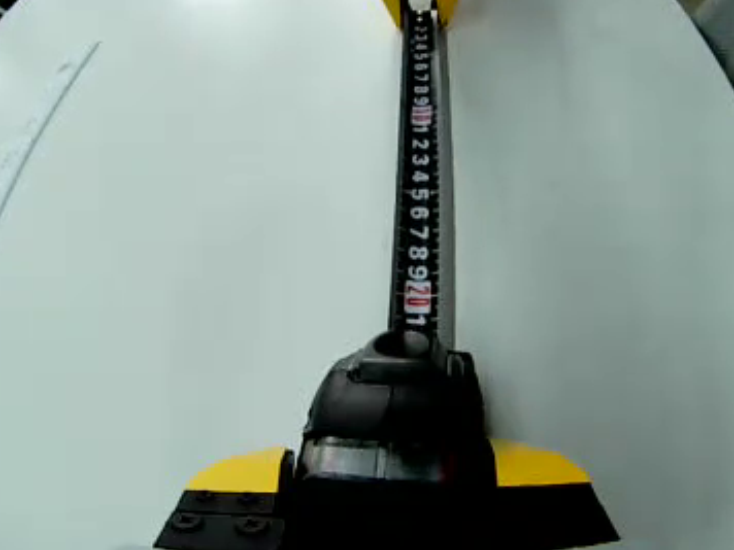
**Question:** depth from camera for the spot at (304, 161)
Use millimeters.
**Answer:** About 234 millimeters.

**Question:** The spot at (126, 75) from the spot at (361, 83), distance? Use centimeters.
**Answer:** roughly 23.0 centimeters

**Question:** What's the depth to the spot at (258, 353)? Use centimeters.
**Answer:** 19.4 centimeters or so.

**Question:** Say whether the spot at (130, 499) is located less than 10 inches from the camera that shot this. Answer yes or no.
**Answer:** yes

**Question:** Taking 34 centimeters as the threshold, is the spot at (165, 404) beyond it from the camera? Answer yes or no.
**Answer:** no

